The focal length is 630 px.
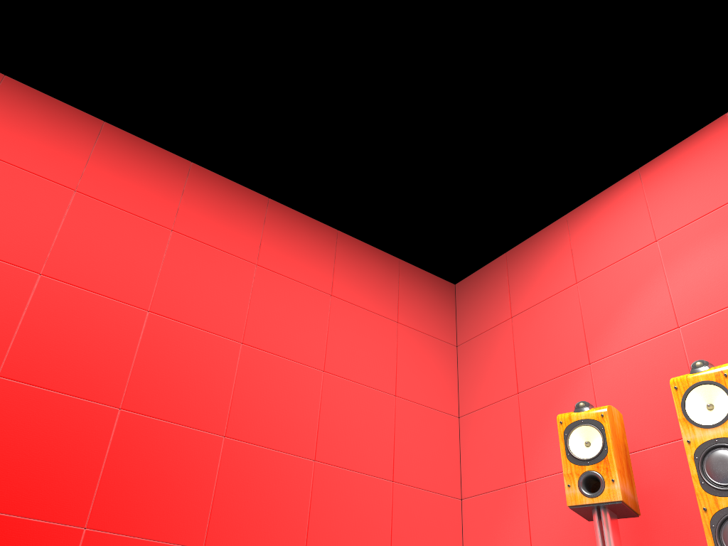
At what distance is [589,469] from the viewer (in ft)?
7.79

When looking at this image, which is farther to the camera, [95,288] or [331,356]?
[331,356]

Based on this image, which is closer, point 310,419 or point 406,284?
point 310,419

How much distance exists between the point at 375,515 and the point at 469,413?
3.04ft

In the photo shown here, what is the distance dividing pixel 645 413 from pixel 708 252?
0.80 m

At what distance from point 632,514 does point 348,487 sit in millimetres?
1424

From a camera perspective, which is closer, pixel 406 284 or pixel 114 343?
pixel 114 343

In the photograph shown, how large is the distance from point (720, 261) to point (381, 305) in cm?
190

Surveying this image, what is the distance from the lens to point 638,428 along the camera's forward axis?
2882mm

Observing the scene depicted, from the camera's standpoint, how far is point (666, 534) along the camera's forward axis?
2.60m

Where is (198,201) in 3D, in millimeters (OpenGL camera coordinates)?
(-924, 399, -3523)

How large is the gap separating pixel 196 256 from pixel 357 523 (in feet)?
5.30

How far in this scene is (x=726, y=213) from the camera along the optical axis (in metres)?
2.91

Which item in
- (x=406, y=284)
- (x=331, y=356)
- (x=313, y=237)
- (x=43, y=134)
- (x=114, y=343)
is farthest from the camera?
(x=406, y=284)

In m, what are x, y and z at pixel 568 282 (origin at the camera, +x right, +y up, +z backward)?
(1.16, -0.05, -3.59)

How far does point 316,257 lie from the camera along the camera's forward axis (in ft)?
12.6

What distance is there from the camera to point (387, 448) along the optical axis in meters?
3.52

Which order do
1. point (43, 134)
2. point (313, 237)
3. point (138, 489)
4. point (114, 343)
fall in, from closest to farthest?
point (138, 489)
point (114, 343)
point (43, 134)
point (313, 237)

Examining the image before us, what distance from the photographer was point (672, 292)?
300cm

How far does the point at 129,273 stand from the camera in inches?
121

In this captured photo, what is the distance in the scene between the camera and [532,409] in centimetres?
346

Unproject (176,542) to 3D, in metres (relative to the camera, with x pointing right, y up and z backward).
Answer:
(-0.79, -1.14, -2.67)

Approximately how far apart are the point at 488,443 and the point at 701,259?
1526 millimetres
